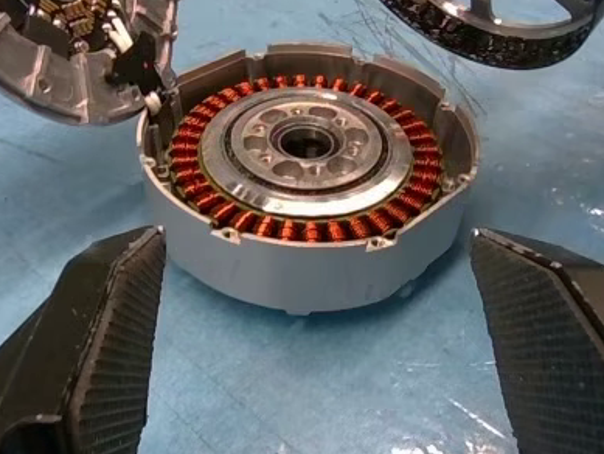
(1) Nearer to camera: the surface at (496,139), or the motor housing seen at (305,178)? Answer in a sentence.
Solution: Comparing the surface at (496,139) with the motor housing seen at (305,178), the nearer to the camera is the motor housing seen at (305,178).
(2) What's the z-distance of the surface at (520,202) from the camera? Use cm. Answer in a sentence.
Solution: From where the picture was taken, the surface at (520,202) is about 20.7 centimetres away.
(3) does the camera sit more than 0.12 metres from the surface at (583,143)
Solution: Yes
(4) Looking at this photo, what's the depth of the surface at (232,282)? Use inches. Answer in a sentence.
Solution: The surface at (232,282) has a depth from the camera of 5.9 inches.
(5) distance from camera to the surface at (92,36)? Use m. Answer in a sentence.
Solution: The distance between the lens and the surface at (92,36) is 0.164 metres.
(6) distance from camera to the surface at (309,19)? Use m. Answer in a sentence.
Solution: The z-distance from the camera to the surface at (309,19) is 0.293 metres.
